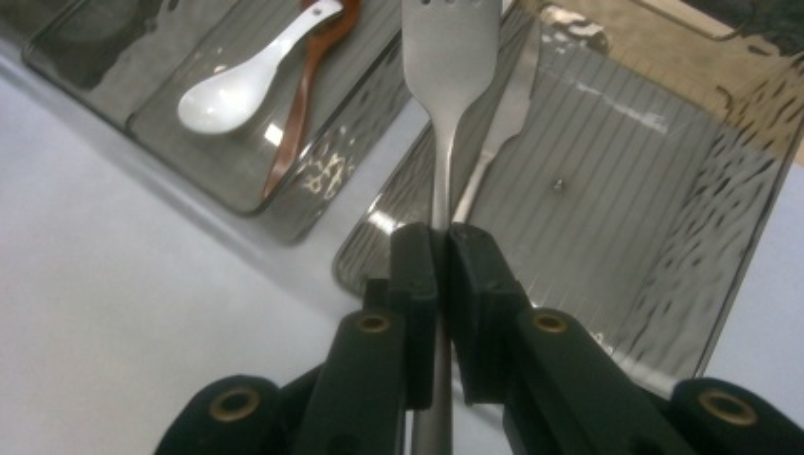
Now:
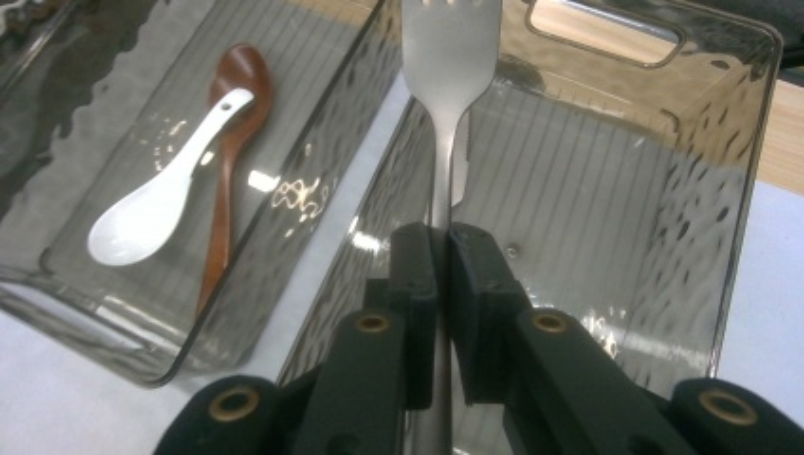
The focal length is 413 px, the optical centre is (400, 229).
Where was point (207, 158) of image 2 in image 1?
[293, 55]
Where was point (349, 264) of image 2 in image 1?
[423, 153]
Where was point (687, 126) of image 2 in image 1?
[738, 103]
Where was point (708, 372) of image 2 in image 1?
[732, 286]
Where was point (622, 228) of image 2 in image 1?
[662, 184]
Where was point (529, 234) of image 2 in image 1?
[576, 174]
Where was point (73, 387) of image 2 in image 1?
[141, 238]
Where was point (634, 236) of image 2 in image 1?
[671, 193]
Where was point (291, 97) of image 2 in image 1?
[374, 18]
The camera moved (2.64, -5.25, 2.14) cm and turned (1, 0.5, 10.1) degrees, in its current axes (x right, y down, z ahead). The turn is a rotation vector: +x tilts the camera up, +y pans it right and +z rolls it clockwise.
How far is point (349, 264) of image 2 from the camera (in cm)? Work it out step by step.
In image 1: (423, 153)
Lens distortion: small
Corrected for the turn = (423, 153) rotated by (-1, -0.5, -10.1) degrees = (406, 158)
Disparity in y = 158 − 264 = -106 px
Pixels from centre = 158 − 229 = -71 px
Depth = (focal length × move down − pixels from centre × move ahead) / disparity = (413 × (-5.25) − (-71) × 2.14) / (-106) = (-2168.25 − (-151.94)) / (-106) = -2016.31 / (-106) = 19.0 cm
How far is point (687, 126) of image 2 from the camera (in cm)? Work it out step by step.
In image 1: (738, 103)
Lens distortion: small
Corrected for the turn = (738, 103) rotated by (-1, -0.5, -10.1) degrees = (704, 56)
Disparity in y = 56 − 126 = -70 px
Pixels from centre = 56 − 229 = -173 px
Depth = (focal length × move down − pixels from centre × move ahead) / disparity = (413 × (-5.25) − (-173) × 2.14) / (-70) = (-2168.25 − (-370.22)) / (-70) = -1798.03 / (-70) = 25.7 cm
